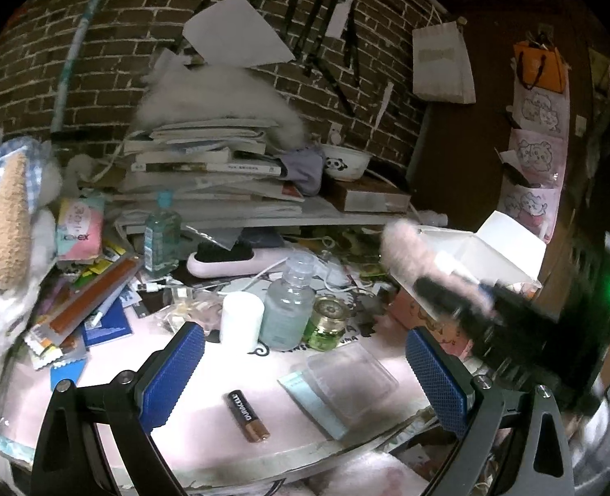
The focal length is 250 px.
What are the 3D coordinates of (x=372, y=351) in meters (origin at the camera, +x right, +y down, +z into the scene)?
(0.083, 0.126, 0.284)

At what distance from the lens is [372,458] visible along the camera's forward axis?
28.7 centimetres

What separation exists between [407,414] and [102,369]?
302 mm

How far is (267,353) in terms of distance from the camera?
0.245 metres

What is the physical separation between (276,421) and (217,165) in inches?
14.29

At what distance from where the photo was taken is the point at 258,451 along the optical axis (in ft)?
0.474

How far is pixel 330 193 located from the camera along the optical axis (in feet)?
1.625

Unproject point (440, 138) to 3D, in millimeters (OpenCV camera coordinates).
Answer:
(478, -391, 740)

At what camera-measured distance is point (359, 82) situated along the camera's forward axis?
0.675 meters

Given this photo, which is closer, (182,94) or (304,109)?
(182,94)

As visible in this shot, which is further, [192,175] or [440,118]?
[440,118]

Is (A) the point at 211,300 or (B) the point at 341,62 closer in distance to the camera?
(A) the point at 211,300

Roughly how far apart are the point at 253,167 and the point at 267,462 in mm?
394

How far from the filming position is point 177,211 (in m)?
0.323

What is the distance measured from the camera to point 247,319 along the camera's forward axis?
0.215m

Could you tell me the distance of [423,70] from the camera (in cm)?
63.3

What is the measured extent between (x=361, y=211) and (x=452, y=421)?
0.444 m

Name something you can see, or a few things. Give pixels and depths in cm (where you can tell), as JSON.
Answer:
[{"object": "cluttered pink desk", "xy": [203, 386], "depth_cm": 18.5}, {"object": "panda-print bowl", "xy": [345, 164], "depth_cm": 46.0}, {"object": "battery", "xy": [248, 415], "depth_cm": 16.1}, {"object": "brick wall", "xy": [117, 58]}]
